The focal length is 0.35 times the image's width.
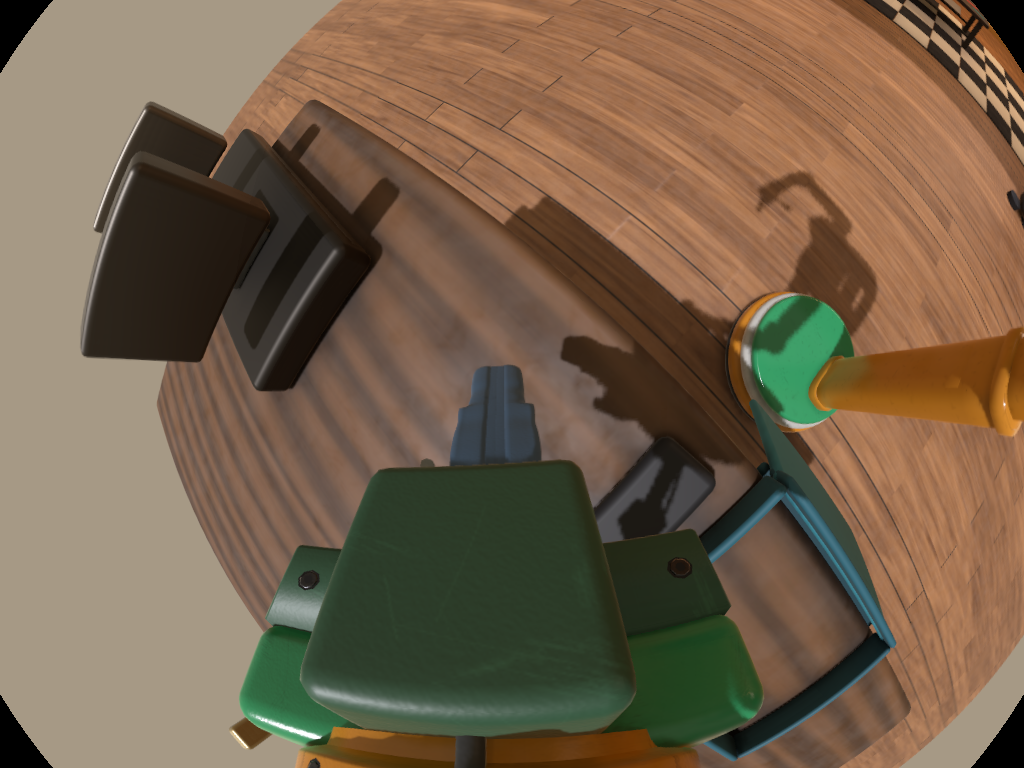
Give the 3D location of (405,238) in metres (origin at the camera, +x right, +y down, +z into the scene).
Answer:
(-0.098, -0.134, 0.303)

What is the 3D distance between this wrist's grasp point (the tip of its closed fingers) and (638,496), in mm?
132

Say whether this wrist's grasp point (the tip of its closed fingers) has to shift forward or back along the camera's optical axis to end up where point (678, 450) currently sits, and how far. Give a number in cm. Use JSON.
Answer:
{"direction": "forward", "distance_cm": 5.1}

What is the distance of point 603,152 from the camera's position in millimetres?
1091

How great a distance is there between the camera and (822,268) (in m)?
0.864

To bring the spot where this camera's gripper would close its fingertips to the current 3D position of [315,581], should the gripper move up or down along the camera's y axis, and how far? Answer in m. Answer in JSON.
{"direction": "down", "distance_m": 0.037}

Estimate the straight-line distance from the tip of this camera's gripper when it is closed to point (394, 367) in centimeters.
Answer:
16.7

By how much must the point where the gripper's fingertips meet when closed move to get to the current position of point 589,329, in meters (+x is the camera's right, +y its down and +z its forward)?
(0.062, -0.039, 0.087)

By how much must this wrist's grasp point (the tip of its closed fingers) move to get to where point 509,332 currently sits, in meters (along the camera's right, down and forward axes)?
(0.004, -0.038, 0.105)

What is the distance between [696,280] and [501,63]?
1.338 m

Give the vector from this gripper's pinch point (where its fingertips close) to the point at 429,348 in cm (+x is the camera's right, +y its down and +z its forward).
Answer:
(-6.2, -2.9, 12.5)

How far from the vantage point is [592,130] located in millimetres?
1100

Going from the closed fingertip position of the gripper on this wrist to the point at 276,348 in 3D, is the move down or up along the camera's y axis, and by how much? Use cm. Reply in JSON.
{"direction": "up", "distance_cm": 3.3}

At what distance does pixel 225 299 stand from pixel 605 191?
1.186m

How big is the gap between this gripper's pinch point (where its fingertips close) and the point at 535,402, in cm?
10.2

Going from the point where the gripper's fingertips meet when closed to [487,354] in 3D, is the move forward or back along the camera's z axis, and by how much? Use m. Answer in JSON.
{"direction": "forward", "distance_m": 0.110}

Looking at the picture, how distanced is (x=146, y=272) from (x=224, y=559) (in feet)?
1.684

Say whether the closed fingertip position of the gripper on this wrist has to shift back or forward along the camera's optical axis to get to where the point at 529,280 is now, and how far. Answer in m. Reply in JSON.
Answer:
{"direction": "forward", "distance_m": 0.100}

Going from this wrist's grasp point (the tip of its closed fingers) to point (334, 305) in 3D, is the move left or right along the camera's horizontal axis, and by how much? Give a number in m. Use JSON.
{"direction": "left", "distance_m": 0.163}

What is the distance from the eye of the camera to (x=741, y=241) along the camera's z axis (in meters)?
0.958
